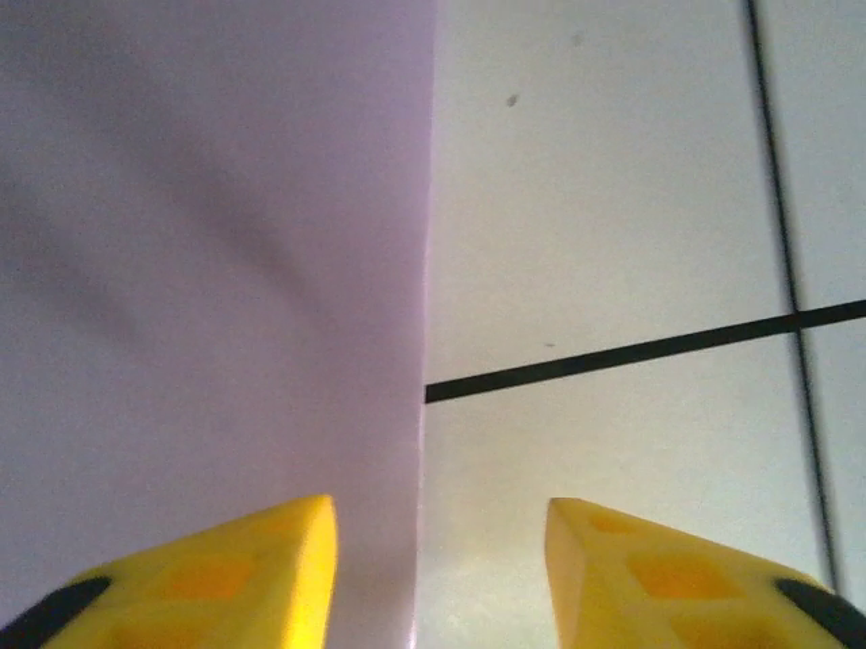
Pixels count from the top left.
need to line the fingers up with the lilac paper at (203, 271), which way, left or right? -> Left.
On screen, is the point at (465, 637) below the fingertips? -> Yes.
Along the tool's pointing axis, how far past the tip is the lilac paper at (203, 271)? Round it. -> 3 centimetres.
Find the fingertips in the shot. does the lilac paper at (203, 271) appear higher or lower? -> Higher.
